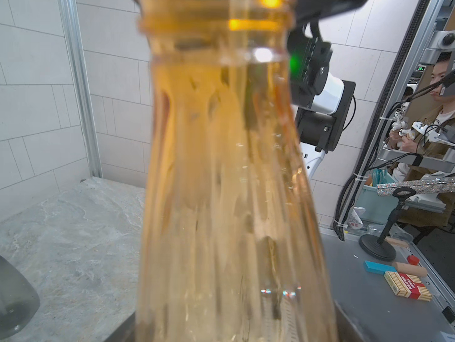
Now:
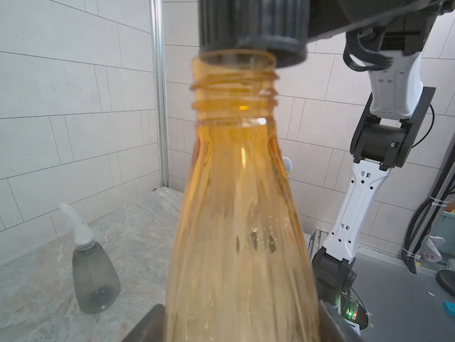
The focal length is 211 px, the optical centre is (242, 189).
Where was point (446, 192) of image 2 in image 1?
[366, 169]
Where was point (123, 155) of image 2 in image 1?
[32, 141]
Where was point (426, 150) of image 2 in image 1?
[351, 132]
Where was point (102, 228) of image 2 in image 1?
[10, 233]
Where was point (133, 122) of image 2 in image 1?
[41, 100]
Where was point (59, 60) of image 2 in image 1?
out of view
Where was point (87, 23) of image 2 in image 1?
out of view
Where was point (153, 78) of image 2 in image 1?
[65, 45]
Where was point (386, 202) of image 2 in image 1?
[320, 180]
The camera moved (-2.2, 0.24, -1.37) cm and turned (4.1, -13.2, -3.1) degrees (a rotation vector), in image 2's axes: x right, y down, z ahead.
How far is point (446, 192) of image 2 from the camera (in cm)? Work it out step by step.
In image 1: (366, 169)
Lens distortion: small
Without the rotation = (366, 169) rotated by (-4.1, 13.2, 3.1) degrees = (443, 191)
Shift in x = 443 − 446 = -3 px, too small to triangulate
Depth by eye ≈ 61.1 cm
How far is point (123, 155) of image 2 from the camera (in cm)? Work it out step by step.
In image 1: (32, 141)
Lens distortion: small
Without the rotation = (32, 141) rotated by (-4.1, 13.2, 3.1) degrees = (116, 155)
Shift in x = 116 − 123 = -7 px, too small to triangulate
Depth by eye ≈ 77.7 cm
